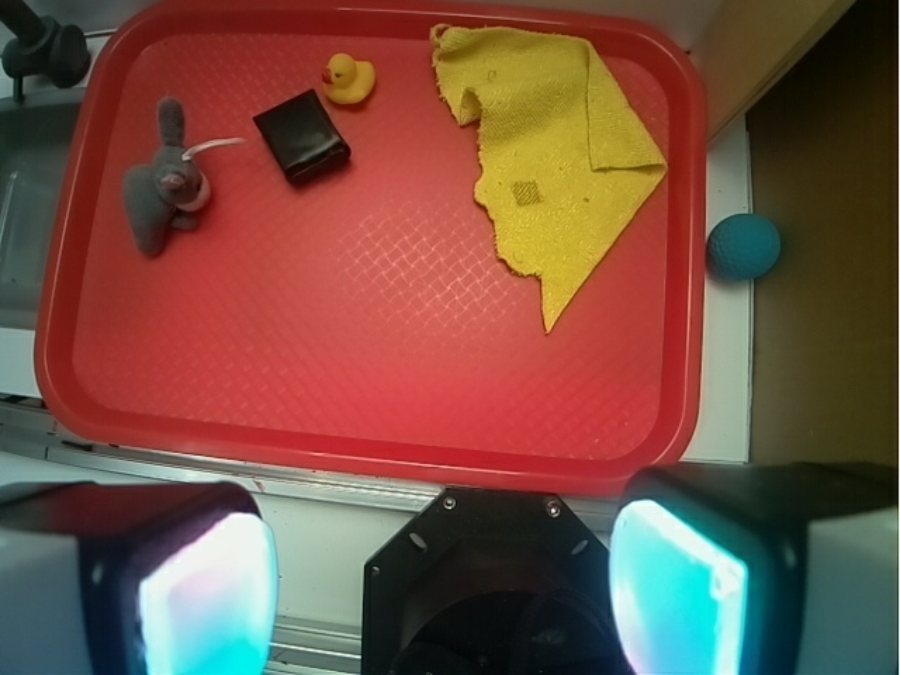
Prompt: Which side of the small black block located at [303, 134], left or right as the camera sees it, would you poke so that it slides farther from the blue ball?
Response: right

Prompt: Is there more horizontal room between the blue ball and the right edge of the photo than between it and the left edge?
Response: no

Prompt: Suppose the image is cut down the middle and the two halves trade places. Would the small black block located at [303, 134] then sit in the right-hand half?
Response: yes

Prompt: Suppose the image is cut in two down the middle and only the right piece is saved. Is the grey plush toy in the saved piece?
Response: no

Prompt: Which would hide a smaller part of the camera image when carried close to the lens, the small black block located at [303, 134] or the yellow cloth located at [557, 155]?
Response: the small black block

